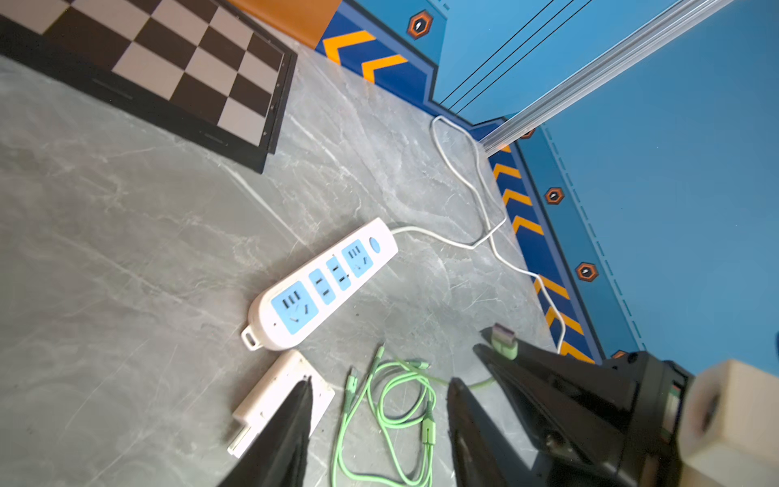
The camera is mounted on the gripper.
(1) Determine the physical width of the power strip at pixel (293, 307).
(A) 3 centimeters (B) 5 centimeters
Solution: B
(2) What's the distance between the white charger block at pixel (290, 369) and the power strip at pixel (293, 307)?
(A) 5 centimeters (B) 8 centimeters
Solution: A
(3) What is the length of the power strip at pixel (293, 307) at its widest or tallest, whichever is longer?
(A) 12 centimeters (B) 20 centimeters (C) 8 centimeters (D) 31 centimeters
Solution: B
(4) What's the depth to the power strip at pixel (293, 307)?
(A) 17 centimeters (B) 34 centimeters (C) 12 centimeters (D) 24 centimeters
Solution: D
